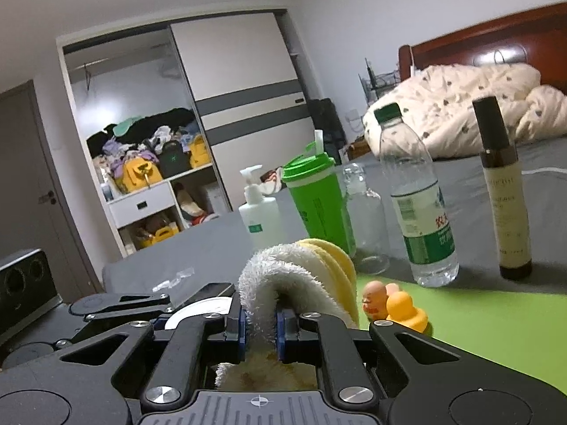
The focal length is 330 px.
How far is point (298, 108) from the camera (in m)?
2.76
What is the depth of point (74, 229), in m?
2.43
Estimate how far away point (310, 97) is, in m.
2.85
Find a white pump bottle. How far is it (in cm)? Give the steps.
Pixel: (259, 210)
Opposite edges: (240, 215), (276, 201)
Size in pixels = sqrt((276 - 240)**2 + (215 - 201)**2) = 39 px
Actual size ~ 6.1 cm
Distance = focal length * actual size / size in pixels = 330 * 6.1 / 39 = 51.6 cm
